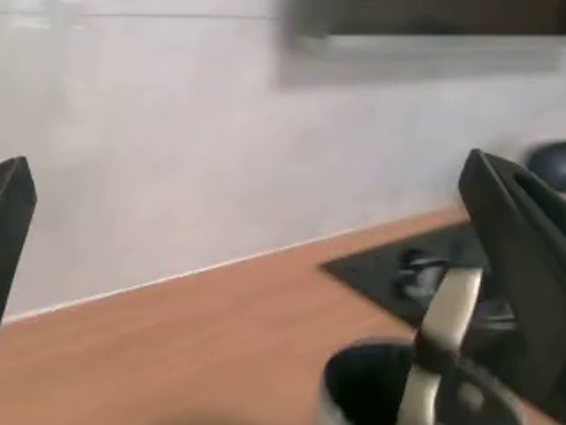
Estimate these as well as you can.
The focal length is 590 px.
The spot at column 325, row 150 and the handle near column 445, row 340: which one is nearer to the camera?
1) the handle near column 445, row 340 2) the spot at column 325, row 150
1)
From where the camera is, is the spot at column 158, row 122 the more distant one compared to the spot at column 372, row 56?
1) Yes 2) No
2)
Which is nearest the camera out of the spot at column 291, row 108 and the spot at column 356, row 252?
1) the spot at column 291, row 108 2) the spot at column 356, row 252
1)
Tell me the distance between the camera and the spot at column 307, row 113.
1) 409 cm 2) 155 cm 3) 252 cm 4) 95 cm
4)
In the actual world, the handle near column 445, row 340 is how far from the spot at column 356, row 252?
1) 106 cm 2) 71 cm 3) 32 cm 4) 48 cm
2)
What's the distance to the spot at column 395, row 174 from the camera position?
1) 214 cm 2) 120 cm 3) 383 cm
2)
